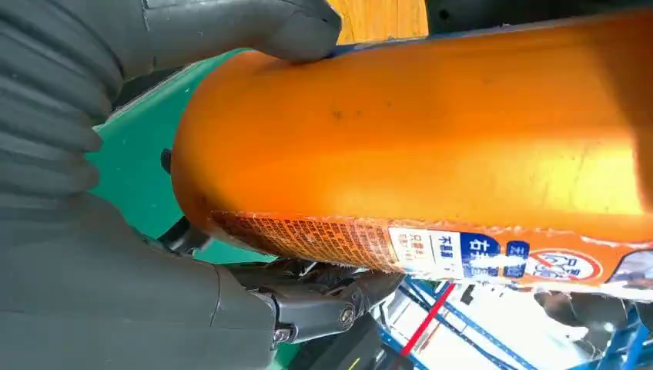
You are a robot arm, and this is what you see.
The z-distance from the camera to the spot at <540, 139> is 3 inches.
